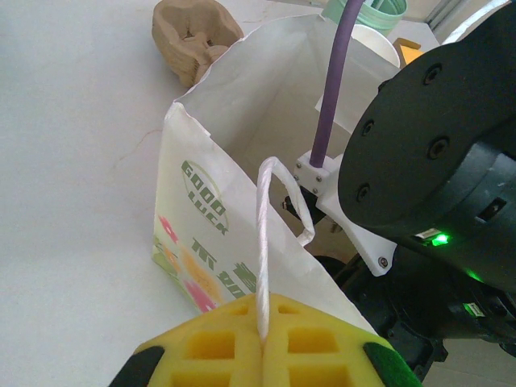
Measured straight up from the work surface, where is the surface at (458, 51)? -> 32.0 cm.
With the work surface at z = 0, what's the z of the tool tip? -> 26.5 cm.
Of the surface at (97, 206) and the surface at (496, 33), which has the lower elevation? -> The surface at (97, 206).
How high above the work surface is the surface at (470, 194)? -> 31.3 cm.
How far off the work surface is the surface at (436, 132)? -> 31.1 cm.
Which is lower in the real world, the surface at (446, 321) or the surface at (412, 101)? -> The surface at (446, 321).
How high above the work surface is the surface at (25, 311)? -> 0.0 cm.
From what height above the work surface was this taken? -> 35.9 cm.
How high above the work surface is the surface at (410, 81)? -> 30.4 cm.
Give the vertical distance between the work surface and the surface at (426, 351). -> 20.9 cm.
